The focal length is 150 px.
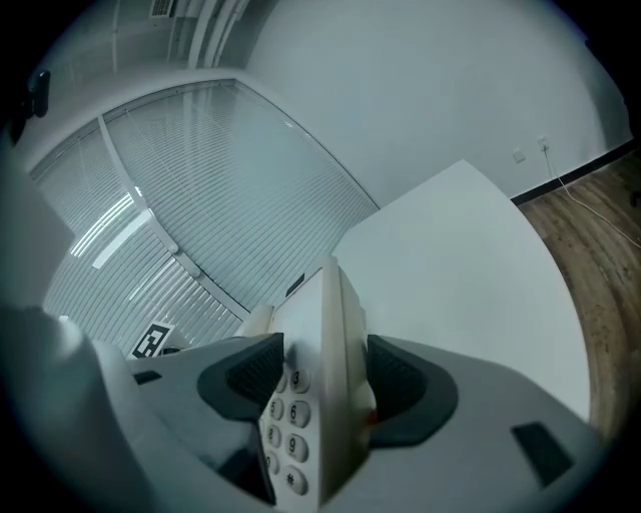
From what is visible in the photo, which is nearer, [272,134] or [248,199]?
[248,199]

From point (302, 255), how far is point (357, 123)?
32.92 inches

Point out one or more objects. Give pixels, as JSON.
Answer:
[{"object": "number keys", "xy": [300, 414]}]

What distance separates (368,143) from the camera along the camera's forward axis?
0.770 metres

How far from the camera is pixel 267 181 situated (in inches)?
24.43

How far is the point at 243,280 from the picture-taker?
1.570 ft

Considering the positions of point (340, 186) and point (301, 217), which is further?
point (340, 186)

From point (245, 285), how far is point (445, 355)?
0.533 m

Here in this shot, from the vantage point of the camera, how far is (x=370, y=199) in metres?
1.009

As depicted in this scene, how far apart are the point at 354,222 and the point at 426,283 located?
717mm

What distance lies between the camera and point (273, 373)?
3.11 inches

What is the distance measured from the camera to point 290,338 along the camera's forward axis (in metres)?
0.107

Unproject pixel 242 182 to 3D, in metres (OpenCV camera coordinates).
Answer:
(-0.332, -0.313, 0.554)

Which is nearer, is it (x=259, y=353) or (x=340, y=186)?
(x=259, y=353)

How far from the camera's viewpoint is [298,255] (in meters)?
0.619

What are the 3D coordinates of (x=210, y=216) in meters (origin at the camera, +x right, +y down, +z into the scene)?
(-0.397, -0.145, 0.459)

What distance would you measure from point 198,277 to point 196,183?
359 mm

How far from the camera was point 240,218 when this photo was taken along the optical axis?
1.706 ft
